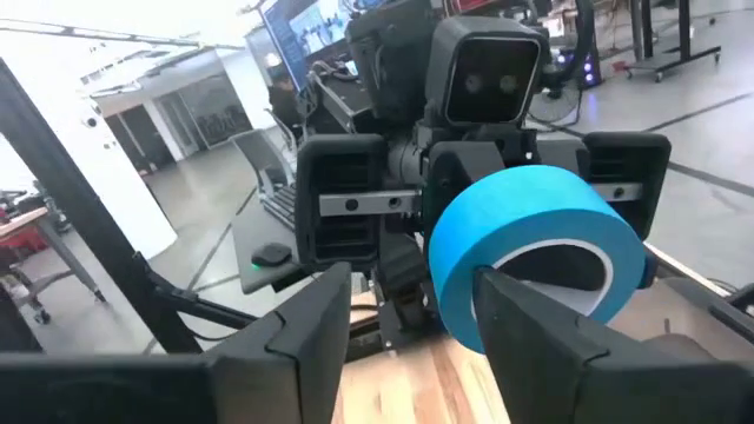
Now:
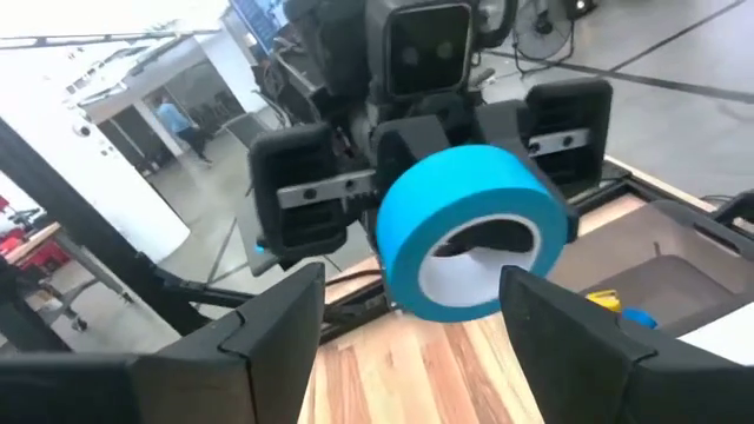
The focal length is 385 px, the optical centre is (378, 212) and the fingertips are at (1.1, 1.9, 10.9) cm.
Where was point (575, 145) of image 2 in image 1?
[625, 198]
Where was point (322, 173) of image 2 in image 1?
[366, 186]
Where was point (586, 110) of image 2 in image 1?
[640, 164]
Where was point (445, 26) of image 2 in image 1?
[513, 59]
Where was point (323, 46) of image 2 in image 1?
[380, 66]
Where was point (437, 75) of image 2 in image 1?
[494, 109]
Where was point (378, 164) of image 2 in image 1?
[428, 184]
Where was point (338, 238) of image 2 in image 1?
[372, 257]
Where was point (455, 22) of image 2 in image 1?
[523, 57]
